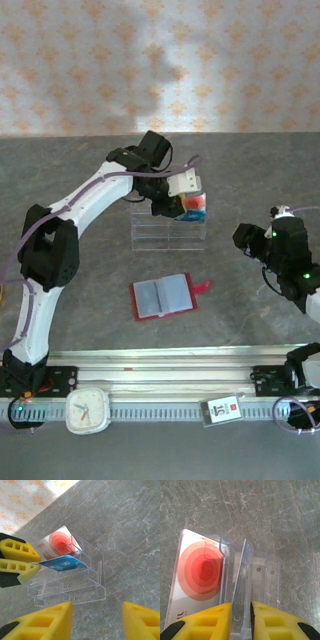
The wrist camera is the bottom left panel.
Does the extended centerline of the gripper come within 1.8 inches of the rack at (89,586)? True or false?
false
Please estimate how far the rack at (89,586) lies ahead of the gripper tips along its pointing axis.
The rack at (89,586): 16.1 centimetres.
